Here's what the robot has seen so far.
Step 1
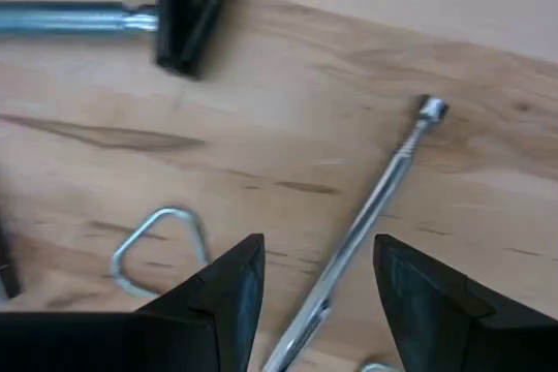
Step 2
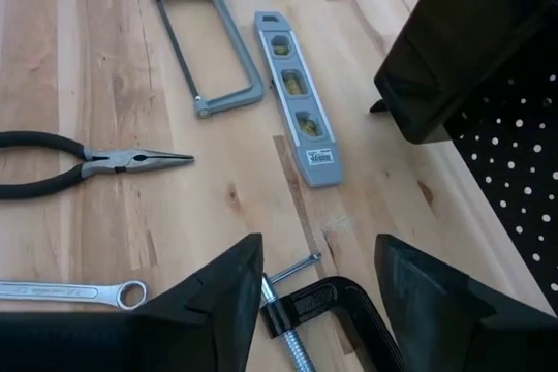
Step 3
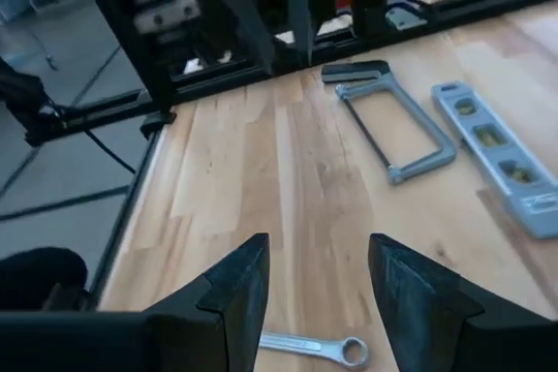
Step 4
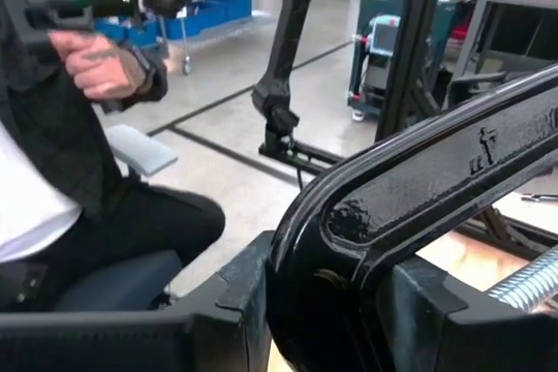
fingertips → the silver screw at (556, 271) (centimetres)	7
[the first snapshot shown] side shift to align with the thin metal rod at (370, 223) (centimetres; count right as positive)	2
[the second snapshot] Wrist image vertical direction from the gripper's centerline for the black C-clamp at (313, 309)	down
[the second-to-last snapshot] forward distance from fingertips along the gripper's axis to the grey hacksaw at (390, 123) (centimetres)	30
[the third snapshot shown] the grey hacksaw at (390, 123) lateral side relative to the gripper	right
